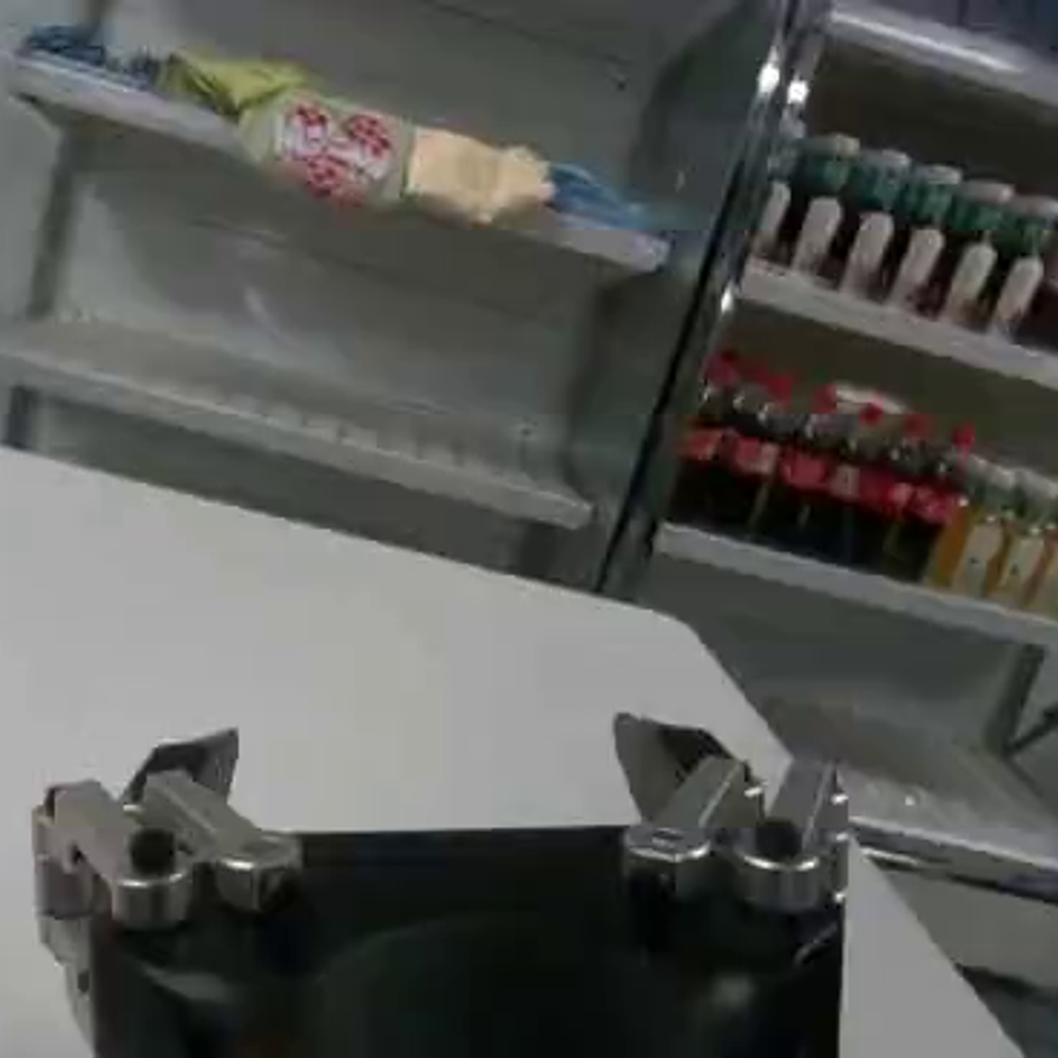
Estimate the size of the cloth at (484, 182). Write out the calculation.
Actual size ≈ 18.6 cm
Opposite edges: (408, 165), (551, 197)
Apparent size = √((551 - 408)² + (197 - 165)²) = 147 px
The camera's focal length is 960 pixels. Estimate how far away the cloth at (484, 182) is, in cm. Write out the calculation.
Distance = focal length × actual size / apparent size = 960 × 18.6 / 147 = 121.5 cm
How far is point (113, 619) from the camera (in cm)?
47.3
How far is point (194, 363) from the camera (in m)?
1.491
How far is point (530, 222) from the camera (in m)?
1.237
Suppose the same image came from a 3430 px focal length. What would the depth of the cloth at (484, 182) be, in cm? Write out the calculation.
Distance = focal length × actual size / apparent size = 3430 × 18.6 / 147 = 434.0 cm
